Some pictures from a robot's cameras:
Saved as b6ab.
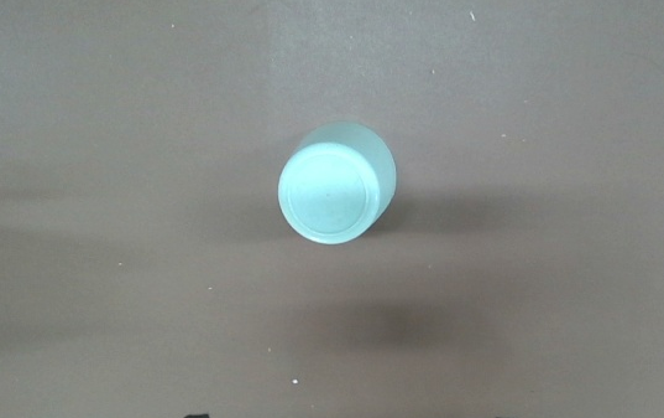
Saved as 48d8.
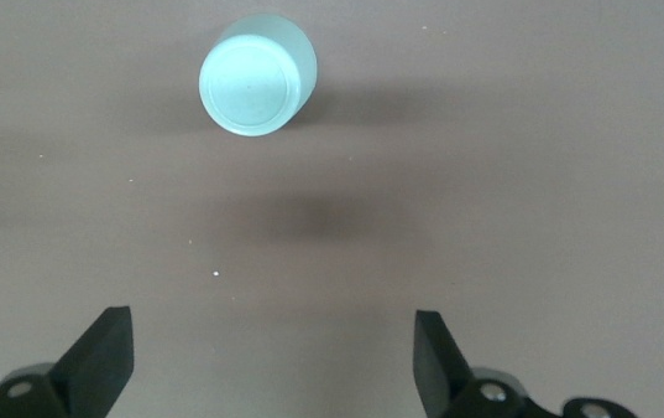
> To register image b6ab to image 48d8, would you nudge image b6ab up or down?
Up
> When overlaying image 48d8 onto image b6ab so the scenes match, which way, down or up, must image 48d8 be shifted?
Down
